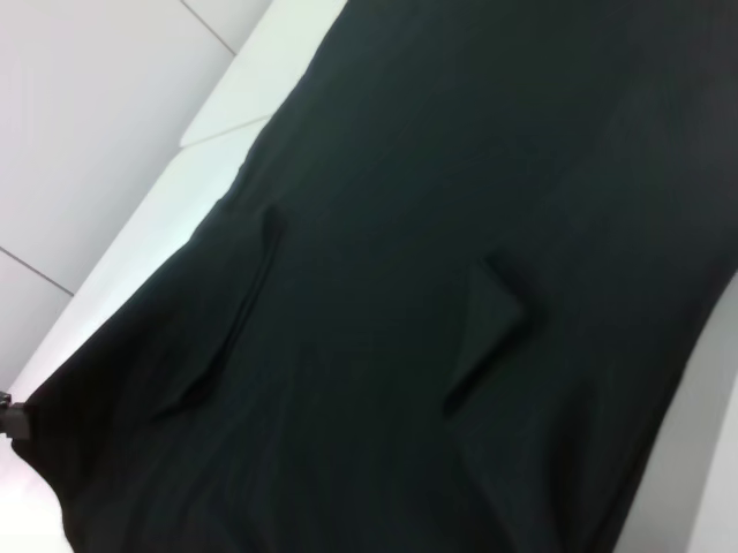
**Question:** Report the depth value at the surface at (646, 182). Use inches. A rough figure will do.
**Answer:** 12 inches

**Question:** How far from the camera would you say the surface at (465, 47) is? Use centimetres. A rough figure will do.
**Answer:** 49 centimetres

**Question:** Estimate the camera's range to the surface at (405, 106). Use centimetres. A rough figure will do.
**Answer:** 50 centimetres

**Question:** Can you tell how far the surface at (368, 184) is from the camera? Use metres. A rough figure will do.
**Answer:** 0.47 metres

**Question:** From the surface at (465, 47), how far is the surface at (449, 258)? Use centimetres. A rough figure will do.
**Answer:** 20 centimetres

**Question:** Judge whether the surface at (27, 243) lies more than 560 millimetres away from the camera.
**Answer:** yes

